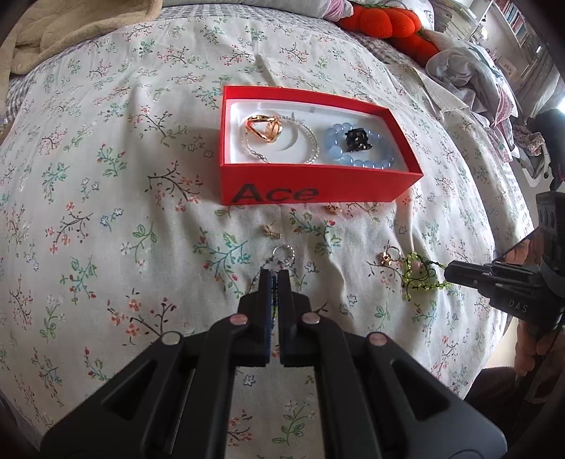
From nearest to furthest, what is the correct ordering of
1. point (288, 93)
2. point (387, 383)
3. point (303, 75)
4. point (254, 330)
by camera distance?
point (387, 383) → point (254, 330) → point (288, 93) → point (303, 75)

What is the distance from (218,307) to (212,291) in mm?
12

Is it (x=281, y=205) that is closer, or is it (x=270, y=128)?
(x=270, y=128)

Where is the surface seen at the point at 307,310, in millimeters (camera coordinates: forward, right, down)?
(87, 15, 37)

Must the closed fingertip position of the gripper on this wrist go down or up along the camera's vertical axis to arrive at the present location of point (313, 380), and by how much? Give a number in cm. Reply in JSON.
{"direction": "down", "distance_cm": 8.5}

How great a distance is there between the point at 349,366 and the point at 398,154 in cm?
20.1

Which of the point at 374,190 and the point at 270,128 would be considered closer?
the point at 270,128

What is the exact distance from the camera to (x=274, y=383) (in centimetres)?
12.6

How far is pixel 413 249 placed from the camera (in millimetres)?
195

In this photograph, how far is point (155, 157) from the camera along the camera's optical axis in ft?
0.565

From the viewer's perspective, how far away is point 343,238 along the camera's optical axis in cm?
17.8

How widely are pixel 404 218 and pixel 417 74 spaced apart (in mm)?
487

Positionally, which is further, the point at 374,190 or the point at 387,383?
the point at 374,190

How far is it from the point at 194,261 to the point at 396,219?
199 mm

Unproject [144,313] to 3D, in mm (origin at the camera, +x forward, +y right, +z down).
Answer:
(131, -95, 67)

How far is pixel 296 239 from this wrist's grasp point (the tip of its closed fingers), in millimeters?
56

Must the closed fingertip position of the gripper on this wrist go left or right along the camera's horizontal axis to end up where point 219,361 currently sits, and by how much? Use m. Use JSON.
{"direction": "left", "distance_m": 0.016}

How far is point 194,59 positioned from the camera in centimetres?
27.1

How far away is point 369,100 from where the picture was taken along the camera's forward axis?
29.2cm

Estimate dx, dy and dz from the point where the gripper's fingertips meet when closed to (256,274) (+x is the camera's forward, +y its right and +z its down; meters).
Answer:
(0.033, -0.012, 0.005)

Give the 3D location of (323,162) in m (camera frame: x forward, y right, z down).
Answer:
(0.169, 0.041, -0.048)

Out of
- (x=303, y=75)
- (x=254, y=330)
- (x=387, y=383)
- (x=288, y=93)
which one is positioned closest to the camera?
(x=387, y=383)

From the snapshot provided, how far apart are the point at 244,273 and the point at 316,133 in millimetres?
135

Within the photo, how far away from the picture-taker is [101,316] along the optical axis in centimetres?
11.6

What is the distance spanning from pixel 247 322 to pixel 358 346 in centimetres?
4.3

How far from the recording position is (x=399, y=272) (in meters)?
0.182

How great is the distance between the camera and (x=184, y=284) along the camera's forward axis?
14.6 cm
